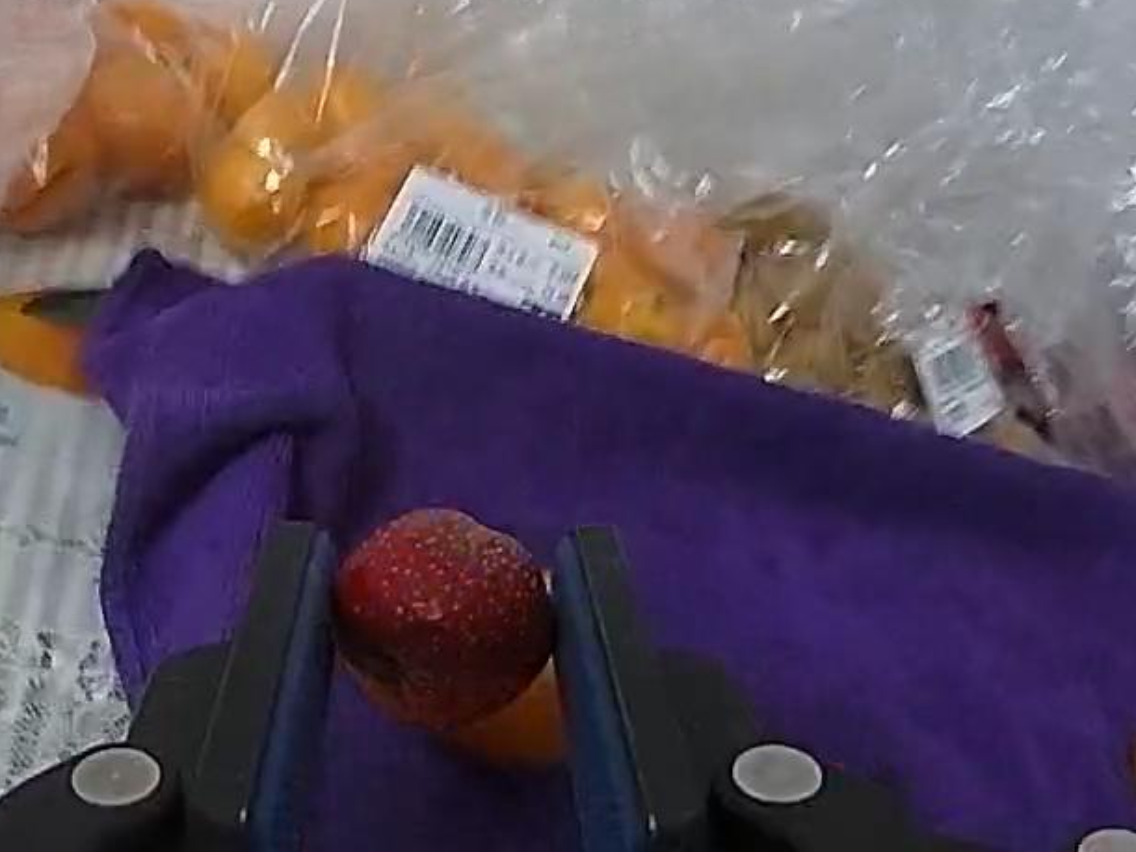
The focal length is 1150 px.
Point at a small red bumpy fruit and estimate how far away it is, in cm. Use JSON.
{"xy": [443, 611], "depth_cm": 11.2}
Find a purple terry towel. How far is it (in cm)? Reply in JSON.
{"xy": [830, 616], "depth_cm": 27.1}
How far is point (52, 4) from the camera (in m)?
0.283
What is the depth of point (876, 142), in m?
0.358
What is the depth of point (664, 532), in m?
0.277
